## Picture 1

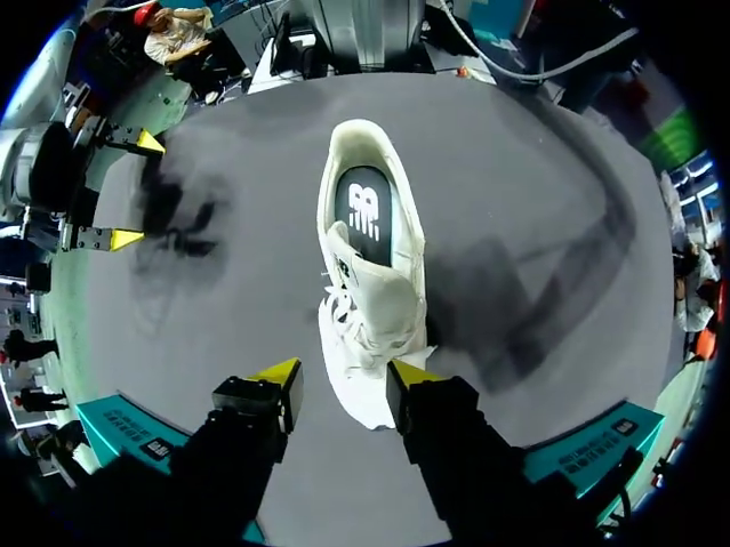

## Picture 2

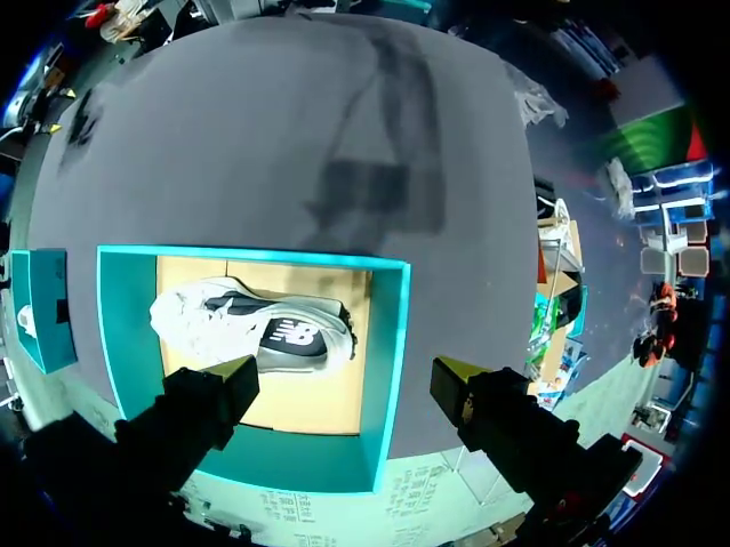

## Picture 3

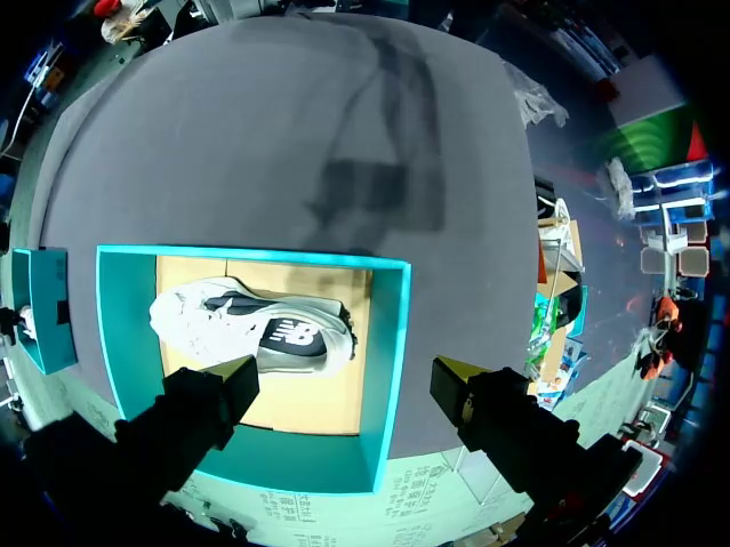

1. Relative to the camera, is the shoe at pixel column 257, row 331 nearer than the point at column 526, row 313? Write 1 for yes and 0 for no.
1
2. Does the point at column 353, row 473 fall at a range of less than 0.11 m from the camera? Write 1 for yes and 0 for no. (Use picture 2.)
0
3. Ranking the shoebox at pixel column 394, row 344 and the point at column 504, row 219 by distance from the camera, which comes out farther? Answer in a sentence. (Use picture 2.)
Ranking the shoebox at pixel column 394, row 344 and the point at column 504, row 219 by depth, the farther comes out as the point at column 504, row 219.
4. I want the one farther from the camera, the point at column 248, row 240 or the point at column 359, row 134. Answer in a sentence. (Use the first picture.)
Comparing the point at column 359, row 134 and the point at column 248, row 240, the more distant object is the point at column 248, row 240.
